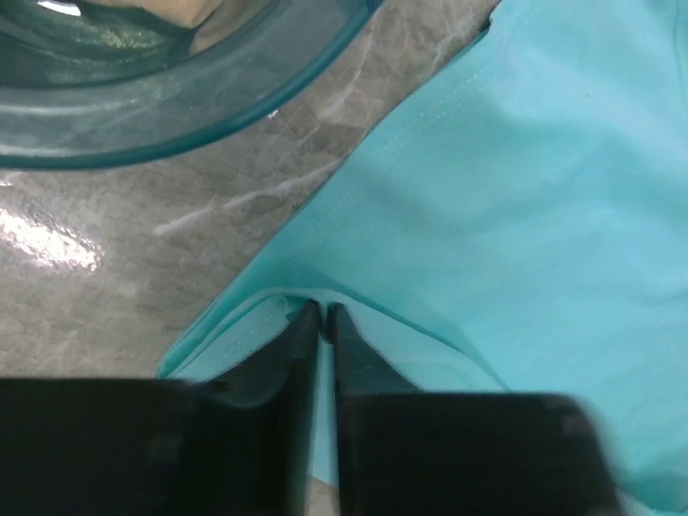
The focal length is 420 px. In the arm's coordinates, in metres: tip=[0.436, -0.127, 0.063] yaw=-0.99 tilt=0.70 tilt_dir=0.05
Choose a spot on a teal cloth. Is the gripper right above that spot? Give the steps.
Teal cloth: at (498, 237)
Going straight down, the gripper lands at: (289, 272)
Error right in the image ≈ 0.112 m
Error up in the image ≈ 0.009 m
Image right, in the arm's axes = (cos(yaw), sin(yaw)) = (cos(-0.99), sin(-0.99)) = (0.549, -0.836)
Image up, in the arm's axes = (-sin(yaw), cos(yaw)) = (0.836, 0.549)
Move = error right × image right + error up × image up = 0.112 × (0.549, -0.836) + 0.009 × (0.836, 0.549) = (0.069, -0.089) m
New position = tip + move = (0.436, -0.127) + (0.069, -0.089) = (0.505, -0.216) m
Distance to move = √(0.069² + (-0.089)²) = 0.113 m
Lined up (within 0.02 m)? 0.113 ≥ 0.02, so no
